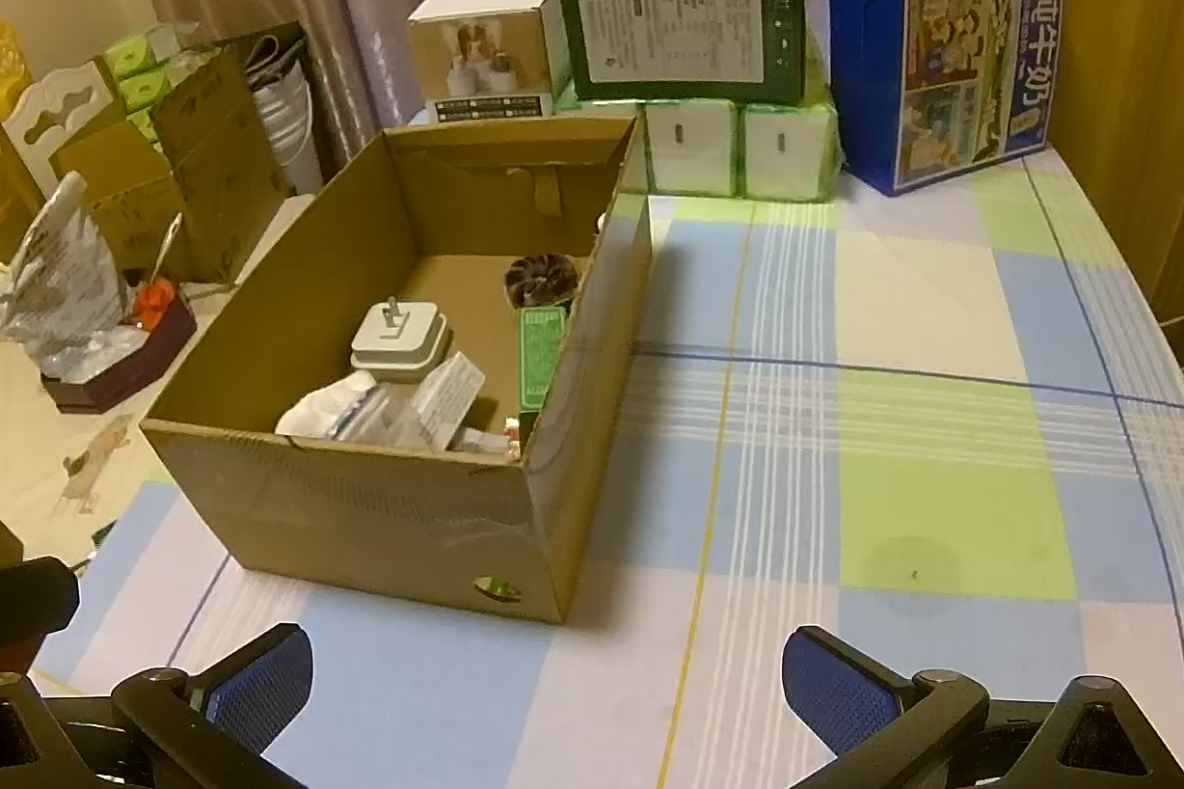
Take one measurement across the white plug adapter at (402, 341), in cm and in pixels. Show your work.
True size ≈ 7.0 cm
Edge pixels: (354, 337), (449, 345)
Size in pixels = √((449 - 354)² + (345 - 337)²) = 95 px
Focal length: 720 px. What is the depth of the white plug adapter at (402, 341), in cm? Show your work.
Depth = focal length × true size / size in pixels = 720 × 7.0 / 95 = 53.1 cm
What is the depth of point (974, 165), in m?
0.61
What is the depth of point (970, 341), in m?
0.47
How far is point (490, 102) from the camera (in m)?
0.64
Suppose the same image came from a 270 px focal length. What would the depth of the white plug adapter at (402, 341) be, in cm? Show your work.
Depth = focal length × true size / size in pixels = 270 × 7.0 / 95 = 19.9 cm
